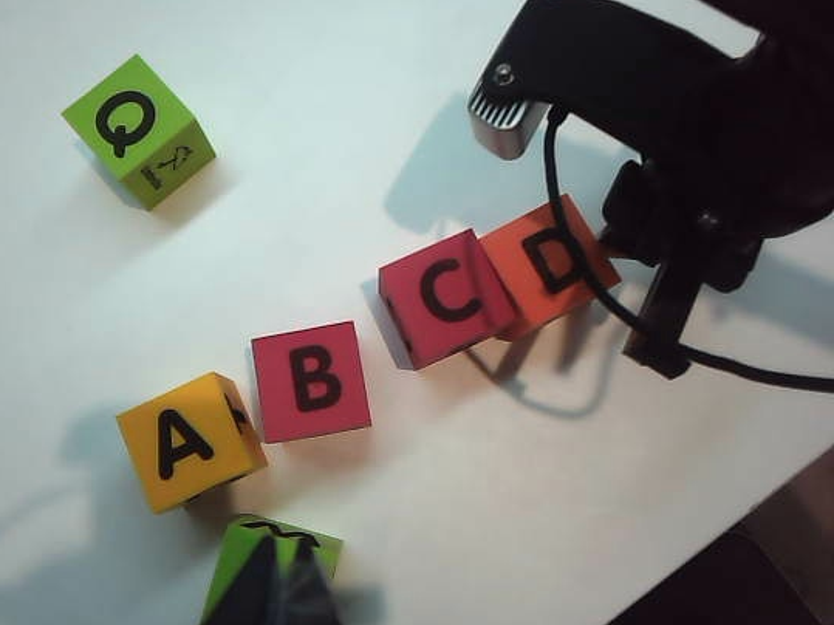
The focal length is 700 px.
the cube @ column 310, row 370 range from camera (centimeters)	34
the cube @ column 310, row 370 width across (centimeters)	5
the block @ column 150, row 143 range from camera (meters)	0.36
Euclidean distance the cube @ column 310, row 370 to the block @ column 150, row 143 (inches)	6
